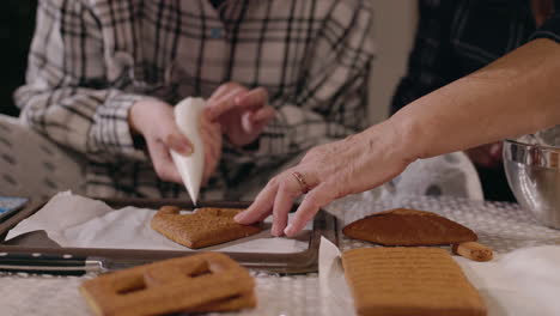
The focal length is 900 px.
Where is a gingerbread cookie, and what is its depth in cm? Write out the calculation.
Location: (408, 229)
Endpoints: (346, 226), (475, 234)
Span in pixels = sqrt((475 - 346)**2 + (234 - 226)**2) = 129 px
True span ~ 14.9 cm
Distance = focal length * true span / span in pixels = 900 * 14.9 / 129 = 104.0 cm
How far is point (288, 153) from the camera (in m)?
1.561
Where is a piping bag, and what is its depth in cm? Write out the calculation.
Location: (194, 135)
Endpoints: (189, 98), (194, 205)
Span in pixels = sqrt((194 - 189)**2 + (205 - 98)**2) = 107 px
True span ~ 14.7 cm
Distance = focal length * true span / span in pixels = 900 * 14.7 / 107 = 123.6 cm
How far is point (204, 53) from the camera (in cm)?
154.9
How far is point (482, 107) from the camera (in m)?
1.046
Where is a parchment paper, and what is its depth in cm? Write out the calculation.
Location: (132, 230)
Endpoints: (19, 223), (306, 247)
Span in pixels = sqrt((306 - 19)**2 + (247 - 223)**2) = 288 px
True span ~ 33.7 cm
Distance = focal length * true span / span in pixels = 900 * 33.7 / 288 = 105.3 cm
